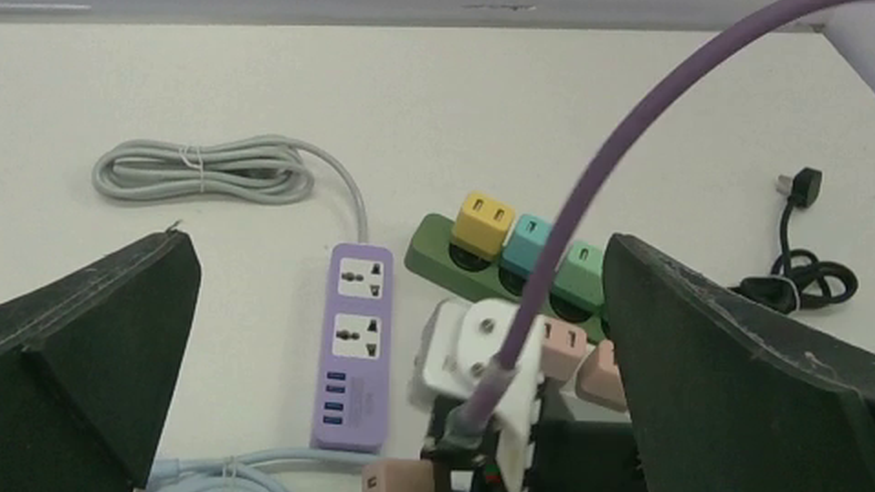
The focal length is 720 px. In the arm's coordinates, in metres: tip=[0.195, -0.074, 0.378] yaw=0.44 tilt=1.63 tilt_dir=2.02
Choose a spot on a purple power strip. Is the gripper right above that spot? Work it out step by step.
Purple power strip: at (349, 421)
Going straight down, the gripper lands: below the image
Offset right in the image: about 0.021 m
Offset up in the image: about 0.101 m
Image right, in the arm's axes = (cos(yaw), sin(yaw)) = (cos(0.44), sin(0.44)) = (0.905, 0.426)
Image up, in the arm's axes = (-sin(yaw), cos(yaw)) = (-0.426, 0.905)
Move = offset right * image right + offset up * image up = 0.021 * (0.905, 0.426) + 0.101 * (-0.426, 0.905) = (-0.024, 0.100) m
Goal = tip + move = (0.195, -0.074) + (-0.024, 0.100) = (0.171, 0.026) m
Distance to move = sqrt((-0.024)^2 + 0.100^2) = 0.103 m
Lined up (within 0.02 m)? 0.103 >= 0.02, so no
